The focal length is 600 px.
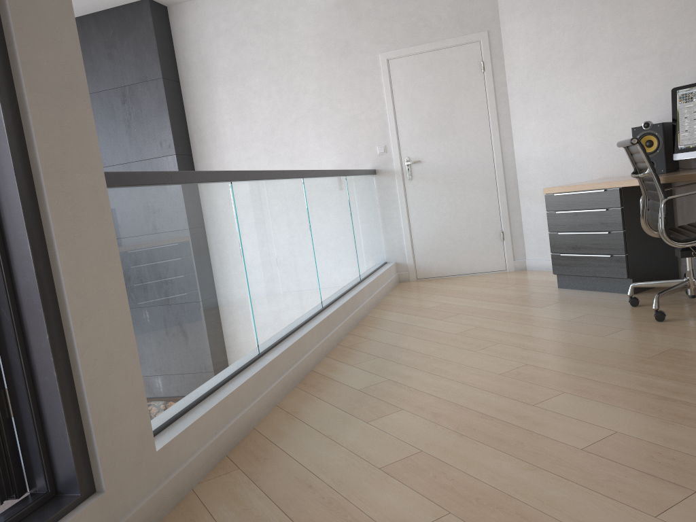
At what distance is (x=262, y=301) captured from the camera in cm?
302

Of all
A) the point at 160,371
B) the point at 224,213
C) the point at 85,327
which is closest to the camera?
the point at 85,327

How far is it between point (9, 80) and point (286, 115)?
442cm

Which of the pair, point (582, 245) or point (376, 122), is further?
point (376, 122)

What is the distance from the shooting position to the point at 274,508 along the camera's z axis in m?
1.85

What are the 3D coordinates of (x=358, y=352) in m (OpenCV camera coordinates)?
(0.06, 0.53, 3.50)

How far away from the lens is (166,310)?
7.26 ft

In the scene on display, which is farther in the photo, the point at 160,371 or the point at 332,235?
the point at 332,235

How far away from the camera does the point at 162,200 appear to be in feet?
7.43

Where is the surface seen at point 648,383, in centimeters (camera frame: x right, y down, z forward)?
(120, 49, 241)

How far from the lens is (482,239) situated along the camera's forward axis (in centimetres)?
553

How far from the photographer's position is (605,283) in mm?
4108

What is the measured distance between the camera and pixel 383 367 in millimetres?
3139

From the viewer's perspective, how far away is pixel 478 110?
537 cm

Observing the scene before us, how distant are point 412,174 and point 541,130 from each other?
120 centimetres

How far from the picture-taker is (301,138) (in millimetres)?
5844

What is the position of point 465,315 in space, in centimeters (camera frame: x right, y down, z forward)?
(79, 36, 405)

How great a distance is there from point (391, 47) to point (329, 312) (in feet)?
9.52

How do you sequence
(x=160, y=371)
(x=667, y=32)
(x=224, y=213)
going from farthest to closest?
(x=667, y=32), (x=224, y=213), (x=160, y=371)

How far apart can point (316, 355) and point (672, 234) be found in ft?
6.91

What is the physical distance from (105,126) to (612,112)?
4654 millimetres

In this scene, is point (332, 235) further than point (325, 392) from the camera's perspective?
Yes

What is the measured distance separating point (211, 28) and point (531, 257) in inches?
148
